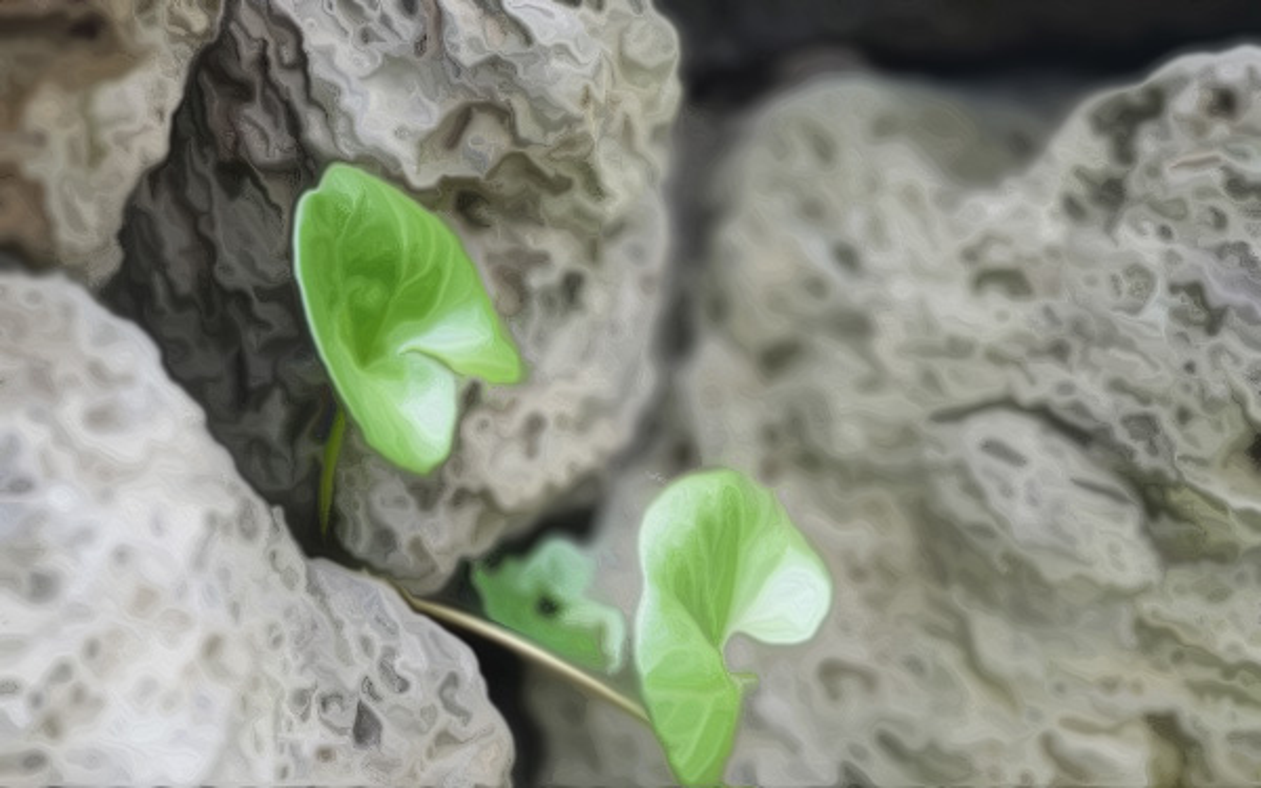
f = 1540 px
depth of the plant stem seen at column 526, row 652 (inches):
8.3
which nearer the surface at column 5, row 354 or the surface at column 326, row 520:
surface at column 5, row 354
the plant sprout seen at column 391, row 316 depth from viewpoint (inches):
7.4
measured distance the plant sprout seen at column 391, row 316 to the plant stem seen at column 526, row 652 (inches):
2.0
estimated depth of the surface at column 164, row 192 (inches):
8.0
